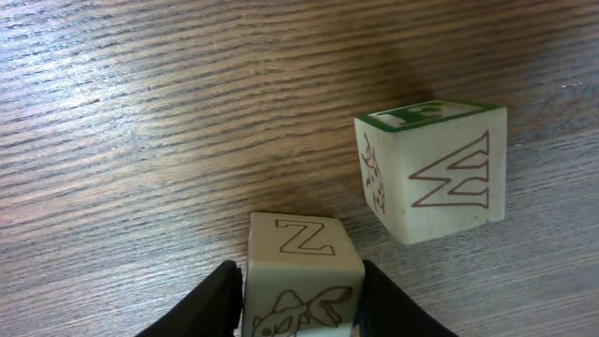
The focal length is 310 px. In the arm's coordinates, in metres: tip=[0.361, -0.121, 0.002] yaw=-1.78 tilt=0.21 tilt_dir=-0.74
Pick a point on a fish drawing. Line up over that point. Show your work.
Fish drawing: pixel (294, 313)
Where the gripper would land: (297, 276)
Offset right in the image ~ -0.002 m
Offset up in the image ~ 0.000 m
Image right, in the arm's axes = (cos(yaw), sin(yaw)) = (cos(-1.78), sin(-1.78)) = (-0.208, -0.978)
Image up, in the arm's axes = (-sin(yaw), cos(yaw)) = (0.978, -0.208)
Move = offset right * image right + offset up * image up = -0.002 * (-0.208, -0.978) + 0.000 * (0.978, -0.208) = (0.000, 0.002) m
New position = tip + move = (0.361, -0.121) + (0.000, 0.002) = (0.361, -0.119) m
Distance to move = sqrt(0.000**2 + 0.002**2) = 0.002 m
Lined up already (within 0.02 m)? 0.002 < 0.02, so yes
